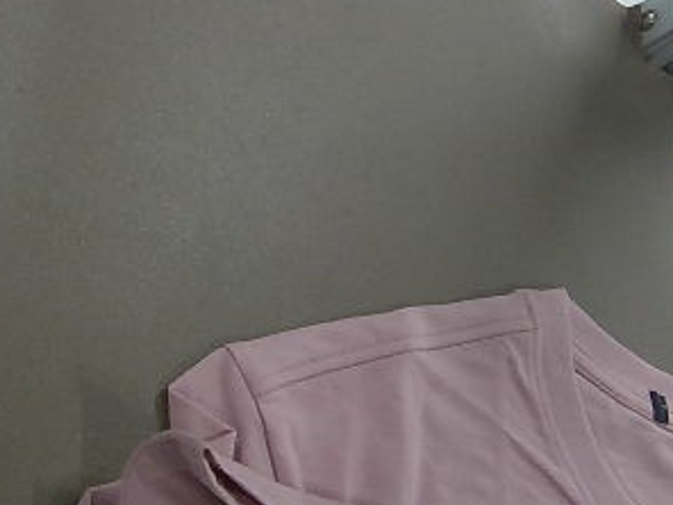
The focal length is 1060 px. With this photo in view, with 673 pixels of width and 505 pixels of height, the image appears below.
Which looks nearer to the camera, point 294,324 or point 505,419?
point 294,324

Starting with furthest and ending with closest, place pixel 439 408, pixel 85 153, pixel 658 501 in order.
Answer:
pixel 658 501 → pixel 439 408 → pixel 85 153

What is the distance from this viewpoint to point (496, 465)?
1.171ft

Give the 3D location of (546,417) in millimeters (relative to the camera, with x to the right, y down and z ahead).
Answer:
(74, 58, 379)

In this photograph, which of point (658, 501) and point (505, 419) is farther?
point (658, 501)

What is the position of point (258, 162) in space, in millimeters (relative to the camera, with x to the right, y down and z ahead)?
(-26, -29, 342)

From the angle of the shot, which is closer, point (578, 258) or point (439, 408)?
point (439, 408)

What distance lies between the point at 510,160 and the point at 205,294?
15.8 cm

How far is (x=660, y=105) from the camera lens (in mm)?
495

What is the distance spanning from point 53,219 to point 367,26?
15.8 cm

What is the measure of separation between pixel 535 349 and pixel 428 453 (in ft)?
0.229

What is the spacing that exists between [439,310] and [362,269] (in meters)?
0.033

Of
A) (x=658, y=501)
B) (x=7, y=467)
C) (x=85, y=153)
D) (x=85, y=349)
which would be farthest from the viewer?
(x=658, y=501)

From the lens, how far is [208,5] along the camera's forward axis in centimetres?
35.3

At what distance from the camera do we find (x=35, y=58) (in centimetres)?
30.6

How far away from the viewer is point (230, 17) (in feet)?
1.173

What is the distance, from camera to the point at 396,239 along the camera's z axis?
0.367 m

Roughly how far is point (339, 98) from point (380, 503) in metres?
0.141

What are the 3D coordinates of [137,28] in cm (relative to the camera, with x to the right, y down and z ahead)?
(-6.3, -7.1, 33.2)

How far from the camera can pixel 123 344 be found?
0.958 feet

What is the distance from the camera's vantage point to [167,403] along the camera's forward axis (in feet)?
0.963

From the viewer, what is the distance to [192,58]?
1.120 feet

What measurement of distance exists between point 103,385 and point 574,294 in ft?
0.660
